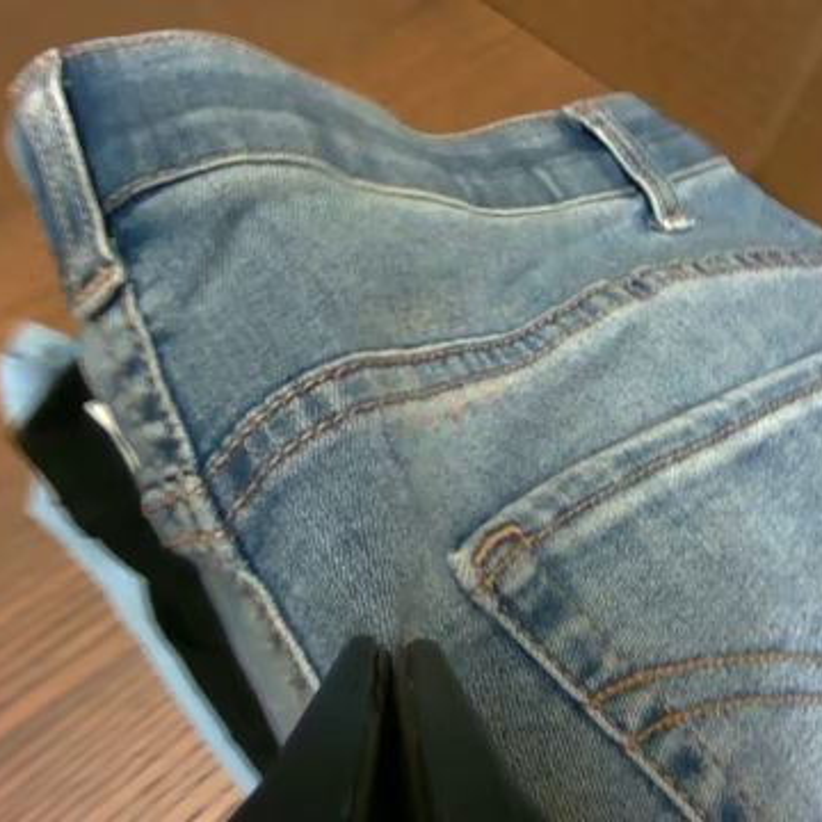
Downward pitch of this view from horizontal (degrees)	60 deg
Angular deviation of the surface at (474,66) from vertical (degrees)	89 deg
